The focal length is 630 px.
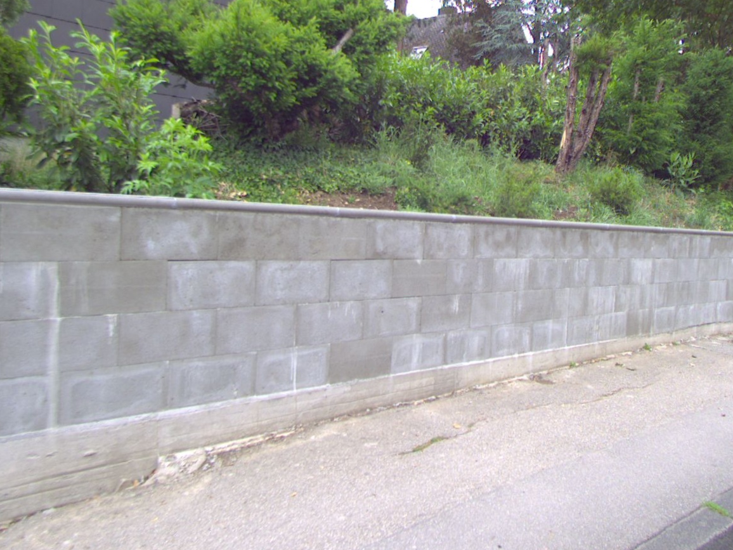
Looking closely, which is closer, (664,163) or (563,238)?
(563,238)

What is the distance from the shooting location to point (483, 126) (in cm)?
1015

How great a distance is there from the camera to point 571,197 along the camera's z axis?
8.67 meters

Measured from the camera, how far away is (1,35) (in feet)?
14.6

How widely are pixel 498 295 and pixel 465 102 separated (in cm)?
534

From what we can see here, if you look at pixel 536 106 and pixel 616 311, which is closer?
pixel 616 311

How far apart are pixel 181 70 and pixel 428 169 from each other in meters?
2.86

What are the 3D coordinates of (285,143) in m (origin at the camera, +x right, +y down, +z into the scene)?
(-0.86, -1.35, 6.71)

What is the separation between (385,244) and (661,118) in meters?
8.61

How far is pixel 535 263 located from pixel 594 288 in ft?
2.98

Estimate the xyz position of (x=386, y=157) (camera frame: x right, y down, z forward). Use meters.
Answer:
(0.23, -1.29, 7.13)

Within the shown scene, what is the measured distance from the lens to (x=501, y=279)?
4855mm

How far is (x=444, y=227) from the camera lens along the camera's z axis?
4.44 m

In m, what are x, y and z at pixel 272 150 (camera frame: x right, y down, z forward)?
(-0.94, -1.21, 6.39)

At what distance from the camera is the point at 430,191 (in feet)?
20.2

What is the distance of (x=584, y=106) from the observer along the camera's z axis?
9.28 m

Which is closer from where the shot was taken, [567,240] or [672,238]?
[567,240]

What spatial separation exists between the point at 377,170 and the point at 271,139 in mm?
1134

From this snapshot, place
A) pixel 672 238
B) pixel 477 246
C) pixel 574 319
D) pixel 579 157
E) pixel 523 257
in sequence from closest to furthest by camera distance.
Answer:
pixel 477 246, pixel 523 257, pixel 574 319, pixel 672 238, pixel 579 157

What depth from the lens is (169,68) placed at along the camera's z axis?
6.05 metres

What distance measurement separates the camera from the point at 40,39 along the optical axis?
438 cm

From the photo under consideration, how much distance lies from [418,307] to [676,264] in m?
3.60

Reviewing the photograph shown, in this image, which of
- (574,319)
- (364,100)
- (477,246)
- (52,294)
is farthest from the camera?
(364,100)
